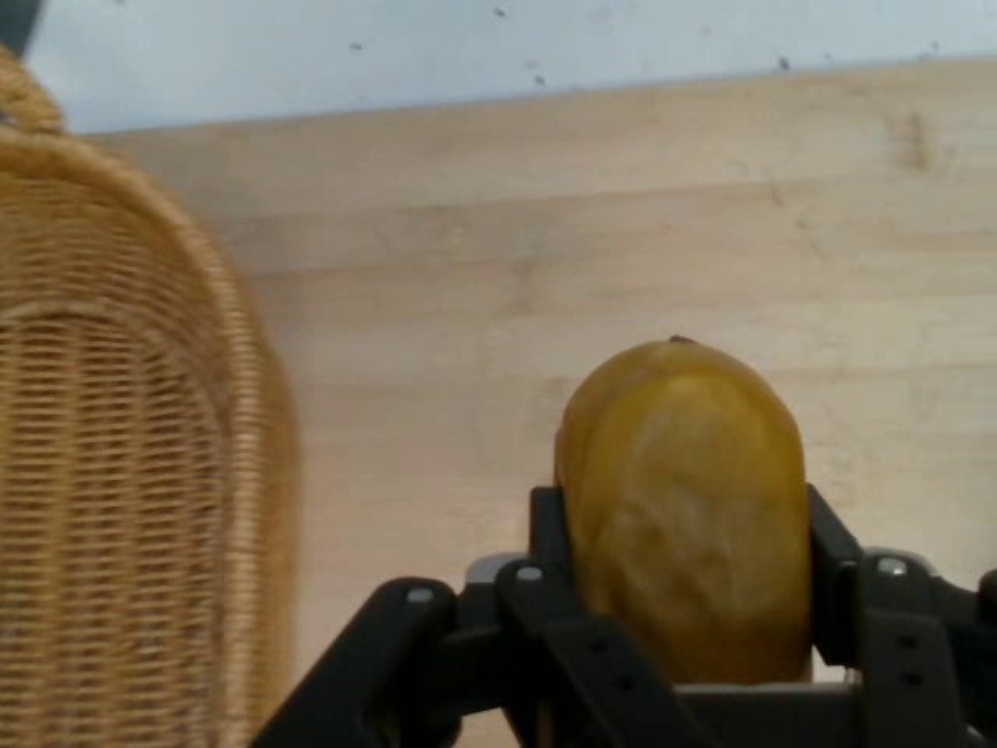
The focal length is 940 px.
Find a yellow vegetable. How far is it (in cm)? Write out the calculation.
Position in the image: (686, 508)
Opposite edges: (566, 518), (807, 506)
Size in the image = √((807 - 566)² + (518 - 506)²) = 241 px
Actual size ≈ 3.9 cm
Distance from the camera = focal length · actual size / size in the image = 940 · 3.9 / 241 = 15.2 cm
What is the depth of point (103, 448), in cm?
36.3
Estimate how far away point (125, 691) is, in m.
0.33
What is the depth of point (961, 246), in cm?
33.0
